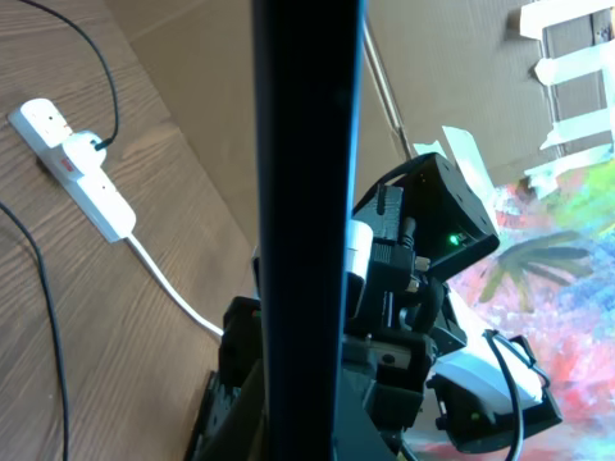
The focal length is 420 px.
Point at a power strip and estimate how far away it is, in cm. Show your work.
Pixel: (64, 147)
Endpoints: (61, 182), (100, 150)
Size in pixels = √((100 - 61)² + (182 - 150)²) = 50 px
Actual size ≈ 6.5 cm
Depth = focal length × actual size / size in pixels = 420 × 6.5 / 50 = 54.6 cm
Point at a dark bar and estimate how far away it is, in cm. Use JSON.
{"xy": [306, 32], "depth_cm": 4.2}
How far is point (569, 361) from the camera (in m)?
1.213
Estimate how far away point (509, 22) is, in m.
0.784
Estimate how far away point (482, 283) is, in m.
1.092
